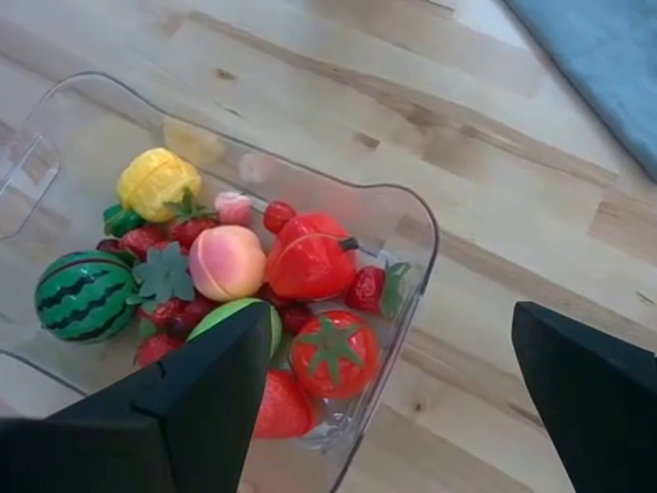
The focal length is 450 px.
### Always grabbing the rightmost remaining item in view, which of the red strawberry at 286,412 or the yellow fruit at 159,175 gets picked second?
The yellow fruit.

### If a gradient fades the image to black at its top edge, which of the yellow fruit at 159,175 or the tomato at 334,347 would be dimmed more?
The yellow fruit.

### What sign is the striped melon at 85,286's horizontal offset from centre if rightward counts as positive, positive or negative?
Negative.

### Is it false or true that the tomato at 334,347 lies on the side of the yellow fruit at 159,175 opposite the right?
False.

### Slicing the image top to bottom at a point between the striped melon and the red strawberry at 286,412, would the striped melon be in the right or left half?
Left.

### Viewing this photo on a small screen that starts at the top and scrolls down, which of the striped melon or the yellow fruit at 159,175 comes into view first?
The yellow fruit.

